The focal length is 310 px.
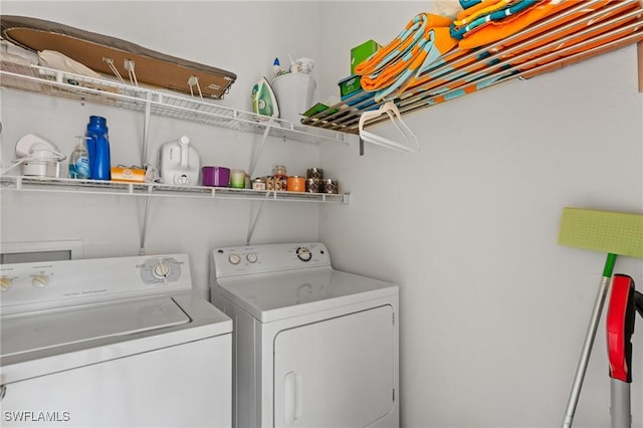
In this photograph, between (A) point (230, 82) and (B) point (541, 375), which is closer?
(B) point (541, 375)

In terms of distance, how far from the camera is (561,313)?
116cm

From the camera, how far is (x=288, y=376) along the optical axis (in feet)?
4.17

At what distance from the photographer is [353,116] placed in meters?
1.67

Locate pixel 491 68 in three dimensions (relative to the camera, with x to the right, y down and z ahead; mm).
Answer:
(640, -546, 1163)

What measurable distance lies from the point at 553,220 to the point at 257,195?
57.5 inches

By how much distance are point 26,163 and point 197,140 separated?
31.3 inches

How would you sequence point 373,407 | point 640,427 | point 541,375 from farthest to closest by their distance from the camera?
point 373,407 > point 541,375 > point 640,427

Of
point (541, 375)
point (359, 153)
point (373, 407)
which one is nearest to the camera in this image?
point (541, 375)

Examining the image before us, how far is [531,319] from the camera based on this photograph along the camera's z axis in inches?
48.8

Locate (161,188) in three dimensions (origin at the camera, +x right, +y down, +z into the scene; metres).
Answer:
(-0.80, -0.13, 1.54)

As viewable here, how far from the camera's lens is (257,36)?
2.13 metres

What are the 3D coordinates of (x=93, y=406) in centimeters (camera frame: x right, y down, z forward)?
(-67, 57, 91)

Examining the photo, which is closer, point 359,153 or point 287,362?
point 287,362

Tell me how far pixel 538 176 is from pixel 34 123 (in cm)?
220

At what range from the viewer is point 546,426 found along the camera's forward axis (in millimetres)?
1193

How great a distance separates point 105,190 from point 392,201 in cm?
146

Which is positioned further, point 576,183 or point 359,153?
point 359,153

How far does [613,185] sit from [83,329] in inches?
73.3

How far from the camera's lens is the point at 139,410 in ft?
3.20

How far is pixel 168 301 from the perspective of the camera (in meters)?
1.41

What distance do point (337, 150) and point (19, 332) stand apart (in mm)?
1833

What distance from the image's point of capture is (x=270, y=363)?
122cm
